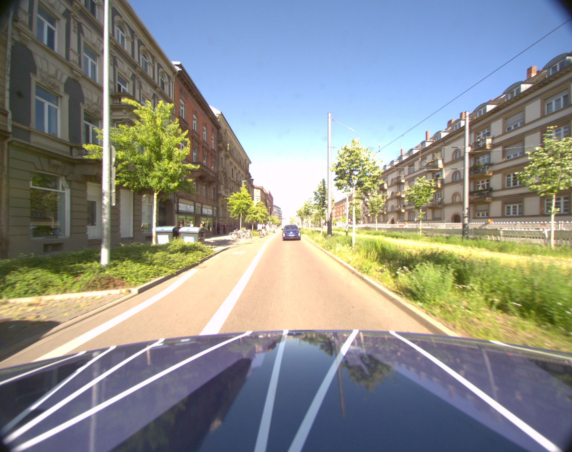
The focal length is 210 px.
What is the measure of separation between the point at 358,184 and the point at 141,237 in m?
15.7

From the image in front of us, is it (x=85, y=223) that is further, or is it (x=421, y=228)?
(x=421, y=228)

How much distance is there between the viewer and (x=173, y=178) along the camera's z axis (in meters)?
9.62

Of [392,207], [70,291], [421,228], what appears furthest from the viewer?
[392,207]

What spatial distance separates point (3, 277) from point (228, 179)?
109ft

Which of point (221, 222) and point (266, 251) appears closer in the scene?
point (266, 251)

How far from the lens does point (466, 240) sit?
14.0 meters

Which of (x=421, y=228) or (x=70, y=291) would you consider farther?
(x=421, y=228)

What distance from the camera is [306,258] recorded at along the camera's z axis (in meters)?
10.2

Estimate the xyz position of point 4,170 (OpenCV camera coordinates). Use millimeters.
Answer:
(-10959, -2146, 8057)

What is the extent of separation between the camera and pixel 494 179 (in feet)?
81.0

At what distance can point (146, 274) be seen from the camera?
235 inches

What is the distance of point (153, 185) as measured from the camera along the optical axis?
10168mm

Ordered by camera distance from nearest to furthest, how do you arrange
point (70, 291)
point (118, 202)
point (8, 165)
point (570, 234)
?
point (70, 291)
point (8, 165)
point (570, 234)
point (118, 202)

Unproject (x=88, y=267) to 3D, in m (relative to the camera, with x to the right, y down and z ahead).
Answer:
(-5.49, 1.15, 5.73)

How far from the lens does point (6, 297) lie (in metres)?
4.28

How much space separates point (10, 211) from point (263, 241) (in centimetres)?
1540

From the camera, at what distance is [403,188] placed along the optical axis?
44.8 metres

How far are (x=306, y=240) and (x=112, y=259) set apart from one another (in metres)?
16.7

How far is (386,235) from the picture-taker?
2359 centimetres

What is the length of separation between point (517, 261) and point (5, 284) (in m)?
16.8

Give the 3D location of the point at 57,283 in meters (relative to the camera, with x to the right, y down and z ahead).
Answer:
(-5.40, 1.36, 4.89)

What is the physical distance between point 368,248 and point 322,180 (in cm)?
1154
